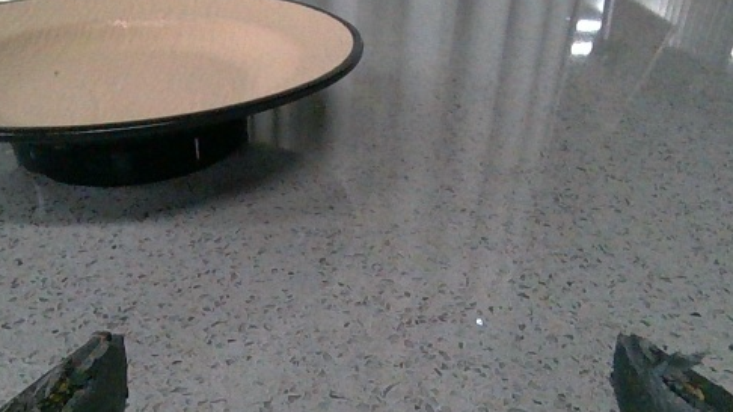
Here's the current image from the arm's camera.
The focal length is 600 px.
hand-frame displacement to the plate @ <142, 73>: Left 0.098 m, then down 0.025 m, then forward 0.243 m
